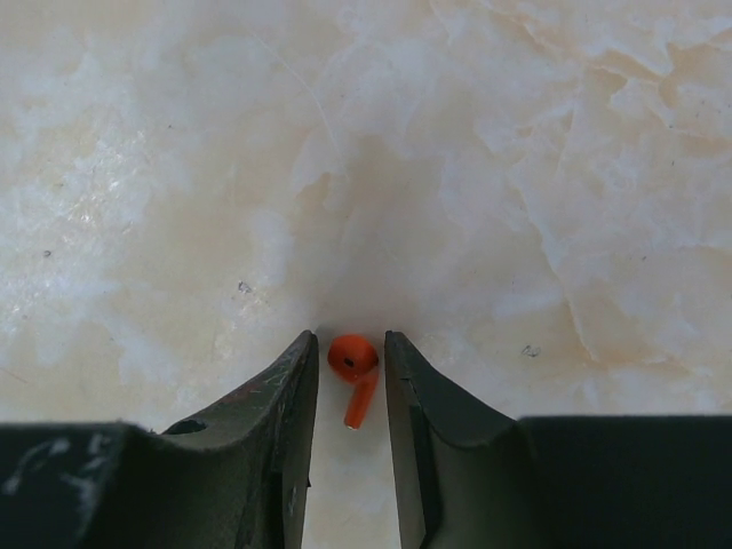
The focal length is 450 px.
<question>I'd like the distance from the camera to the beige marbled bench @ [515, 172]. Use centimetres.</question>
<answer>14.7</answer>
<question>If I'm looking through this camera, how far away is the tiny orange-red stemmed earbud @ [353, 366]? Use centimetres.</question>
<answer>15.0</answer>
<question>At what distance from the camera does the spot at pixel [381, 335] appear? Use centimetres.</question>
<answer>15.3</answer>
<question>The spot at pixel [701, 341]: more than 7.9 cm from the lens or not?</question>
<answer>yep</answer>
